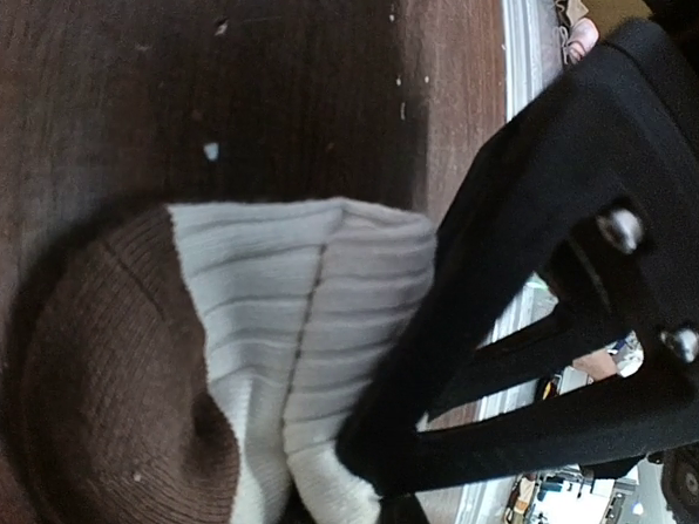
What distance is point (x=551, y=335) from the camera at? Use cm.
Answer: 9.3
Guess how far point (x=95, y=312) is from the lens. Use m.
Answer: 0.044
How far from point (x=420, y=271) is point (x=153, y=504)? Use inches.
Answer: 2.6
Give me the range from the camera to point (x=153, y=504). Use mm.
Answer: 48
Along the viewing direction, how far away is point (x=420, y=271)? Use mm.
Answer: 82
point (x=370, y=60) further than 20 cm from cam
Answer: no
